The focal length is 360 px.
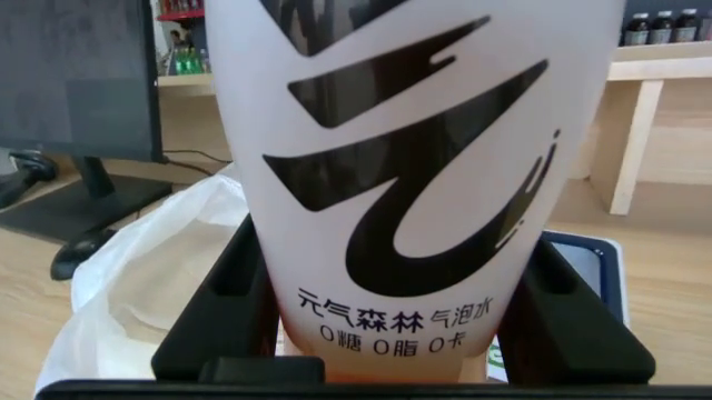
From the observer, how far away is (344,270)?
65mm

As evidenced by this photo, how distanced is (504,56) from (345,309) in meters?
0.051

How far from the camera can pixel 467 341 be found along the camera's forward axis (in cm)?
7.7

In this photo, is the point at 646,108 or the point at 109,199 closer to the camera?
the point at 646,108

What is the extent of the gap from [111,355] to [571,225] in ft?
1.526

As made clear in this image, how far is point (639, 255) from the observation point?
36.7 centimetres

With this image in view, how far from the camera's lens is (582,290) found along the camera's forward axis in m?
0.078

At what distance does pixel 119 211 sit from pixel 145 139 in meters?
0.178

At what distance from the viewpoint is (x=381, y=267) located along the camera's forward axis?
0.063m

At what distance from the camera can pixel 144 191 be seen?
2.044 ft

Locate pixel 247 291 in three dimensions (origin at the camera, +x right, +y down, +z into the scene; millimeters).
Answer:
(-24, 21, 83)

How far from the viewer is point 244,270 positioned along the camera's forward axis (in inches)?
3.42

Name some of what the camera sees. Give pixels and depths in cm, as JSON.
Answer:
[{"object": "bottle", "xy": [412, 166], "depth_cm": 5.3}]

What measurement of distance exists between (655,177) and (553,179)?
1.811 ft

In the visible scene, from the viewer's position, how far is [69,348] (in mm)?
235

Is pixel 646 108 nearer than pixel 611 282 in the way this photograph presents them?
No

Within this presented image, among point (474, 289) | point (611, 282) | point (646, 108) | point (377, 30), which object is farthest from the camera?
point (646, 108)

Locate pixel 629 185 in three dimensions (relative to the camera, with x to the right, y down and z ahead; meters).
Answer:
(0.320, -0.018, 0.417)
